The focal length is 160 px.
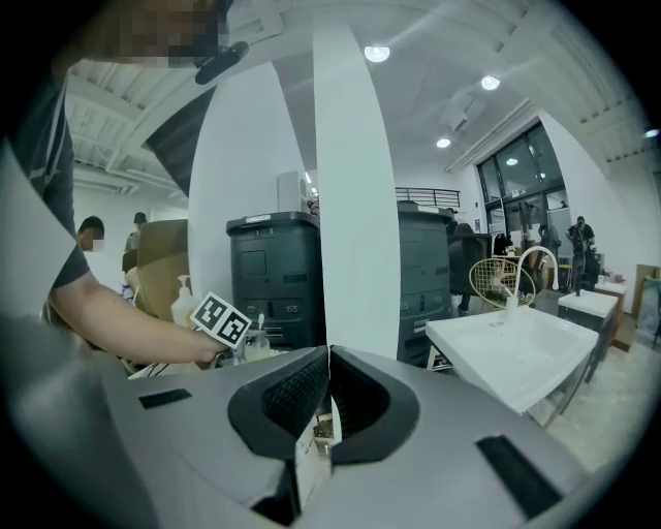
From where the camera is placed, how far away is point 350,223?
15.67 inches

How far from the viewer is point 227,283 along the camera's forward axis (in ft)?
3.175

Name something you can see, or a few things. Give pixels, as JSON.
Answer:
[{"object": "white sink", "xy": [516, 356]}]

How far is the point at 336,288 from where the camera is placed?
417 mm

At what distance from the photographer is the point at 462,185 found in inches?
180.92

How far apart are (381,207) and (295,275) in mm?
539

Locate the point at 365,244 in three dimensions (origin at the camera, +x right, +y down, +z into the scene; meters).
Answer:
(0.088, -0.060, 0.397)

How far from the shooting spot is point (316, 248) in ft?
2.704

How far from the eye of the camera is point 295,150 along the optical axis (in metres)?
2.404

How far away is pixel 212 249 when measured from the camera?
0.837m

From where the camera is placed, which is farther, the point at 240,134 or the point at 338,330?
the point at 240,134

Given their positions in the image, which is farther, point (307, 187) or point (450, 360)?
point (307, 187)

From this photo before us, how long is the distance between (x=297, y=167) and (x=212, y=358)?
10.257ft

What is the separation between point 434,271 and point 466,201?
6.473 m

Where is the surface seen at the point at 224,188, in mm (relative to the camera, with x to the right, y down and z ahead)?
(-750, -555, 906)

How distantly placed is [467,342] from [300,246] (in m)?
0.825

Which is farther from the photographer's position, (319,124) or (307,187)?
(307,187)

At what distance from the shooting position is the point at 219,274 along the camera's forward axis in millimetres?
895
